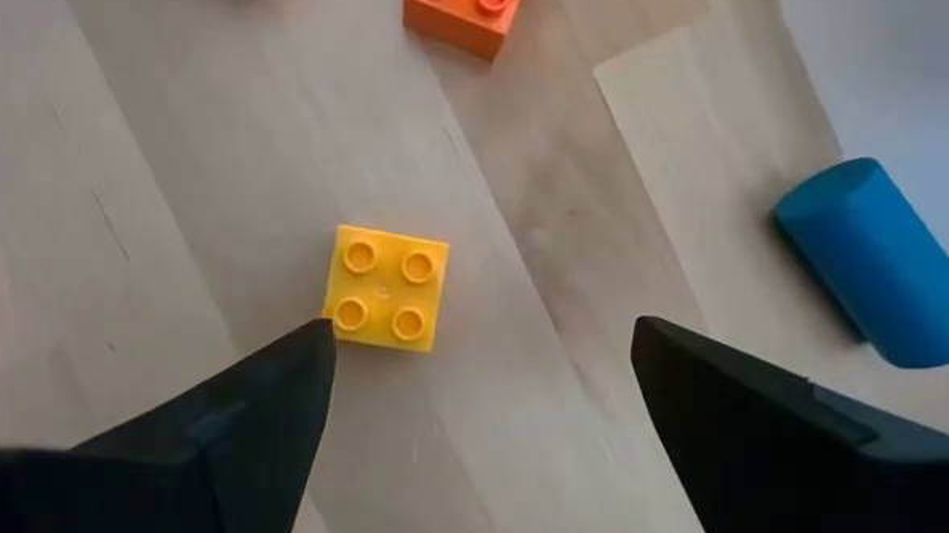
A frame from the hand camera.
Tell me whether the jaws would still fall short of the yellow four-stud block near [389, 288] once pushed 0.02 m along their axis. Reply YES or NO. YES
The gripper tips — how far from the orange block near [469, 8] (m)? The fingertips are 0.100 m from the orange block near [469, 8].
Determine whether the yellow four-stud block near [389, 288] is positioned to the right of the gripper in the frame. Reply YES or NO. NO
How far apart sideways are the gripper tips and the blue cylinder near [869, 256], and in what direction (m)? It comes to 0.119 m right.
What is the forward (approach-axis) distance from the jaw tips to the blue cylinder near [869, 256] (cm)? Approx. 4.9 cm.
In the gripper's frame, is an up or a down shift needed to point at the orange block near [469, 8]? In gripper coordinates, pointing straight at the orange block near [469, 8] requires the gripper to move up.
